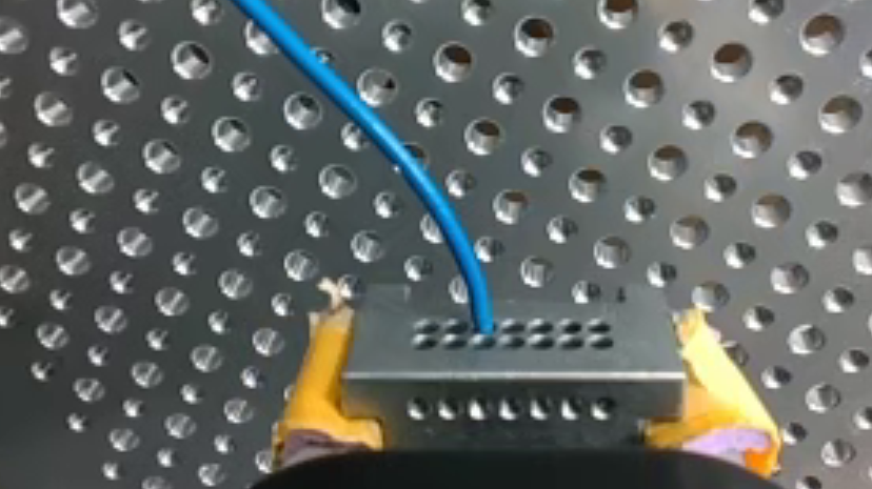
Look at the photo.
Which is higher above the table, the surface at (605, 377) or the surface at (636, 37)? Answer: surface at (605, 377)
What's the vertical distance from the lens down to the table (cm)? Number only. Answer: 21.0
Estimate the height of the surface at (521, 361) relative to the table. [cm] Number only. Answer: 11.6
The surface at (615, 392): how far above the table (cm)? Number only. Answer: 11.8
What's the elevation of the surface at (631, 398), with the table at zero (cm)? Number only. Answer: 11.8
